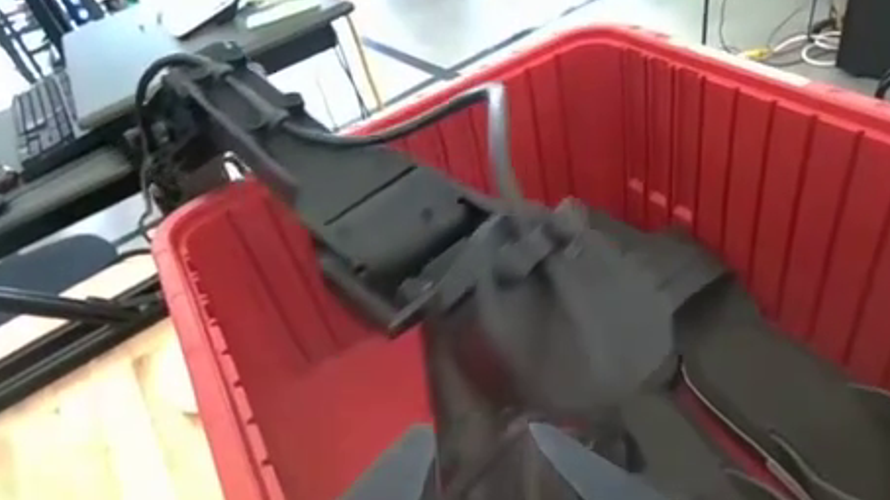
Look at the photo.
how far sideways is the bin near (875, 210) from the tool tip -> It comes to 259mm to the right.
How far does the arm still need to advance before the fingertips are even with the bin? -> 286mm.
